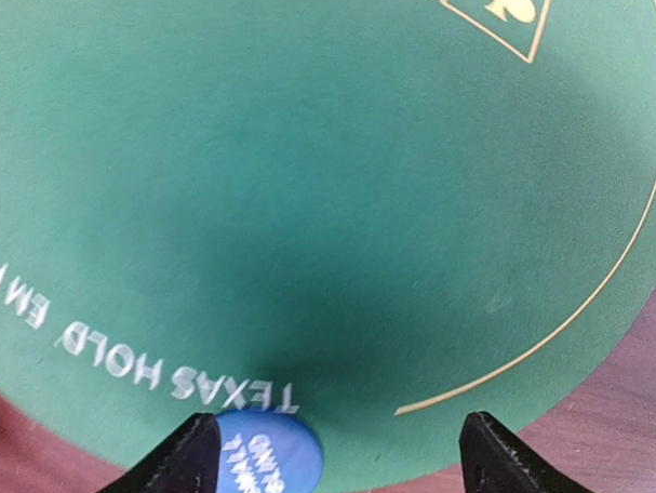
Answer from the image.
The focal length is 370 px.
> What's the distance to the spot at pixel (521,188) from the camera position? (Unit: cm) A rough figure will do.
Maybe 12 cm.
> How far is the spot at pixel (170,404) from me, looking through this camera? (Unit: cm) A rough figure will do.
11 cm from the camera.
> how far between the spot at pixel (355,289) and the spot at pixel (170,404)
(Unit: cm) A rough figure will do.
Around 8 cm.
> What depth would a depth sensor at the camera report for the spot at pixel (166,3)? (Unit: cm) A rough figure will do.
Approximately 10 cm.
> What's the as-the-crow-flies distance from the spot at pixel (102,230) to the spot at pixel (166,3)? (Unit: cm) A rough figure will do.
About 8 cm apart.
